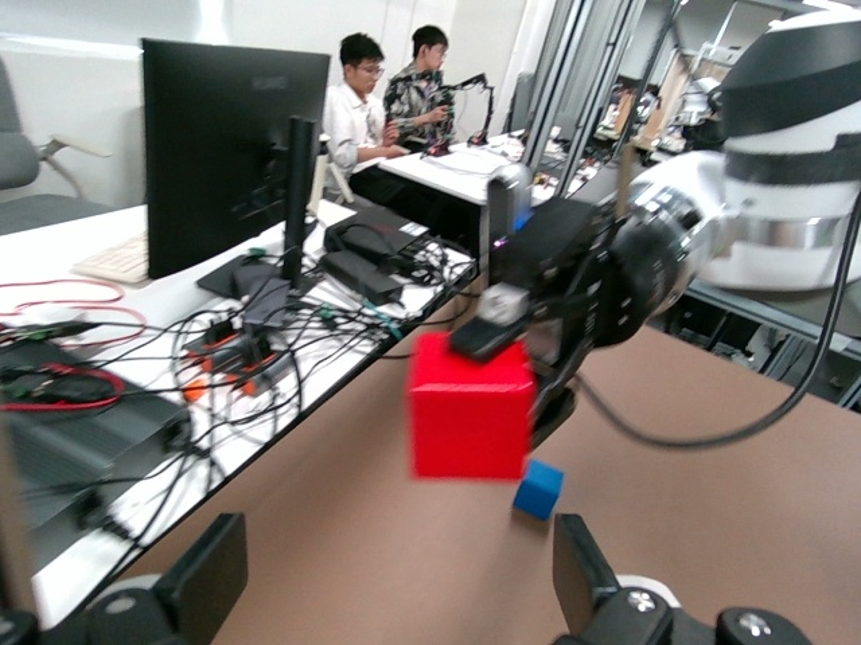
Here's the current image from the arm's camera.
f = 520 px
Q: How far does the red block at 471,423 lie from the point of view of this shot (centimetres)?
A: 24.3 cm.
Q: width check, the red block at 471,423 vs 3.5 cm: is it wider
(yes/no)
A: Yes.
